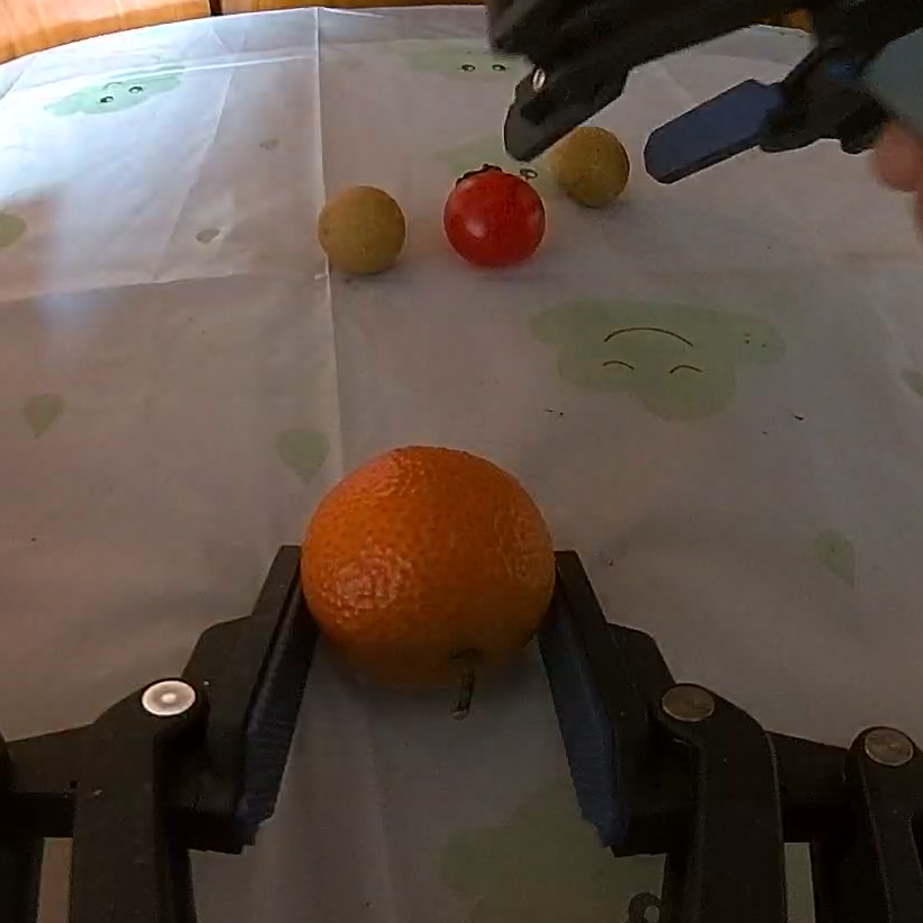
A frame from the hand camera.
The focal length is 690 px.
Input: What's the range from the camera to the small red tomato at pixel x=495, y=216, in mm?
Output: ~178 millimeters.
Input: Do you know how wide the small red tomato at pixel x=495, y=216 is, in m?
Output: ~0.028 meters.
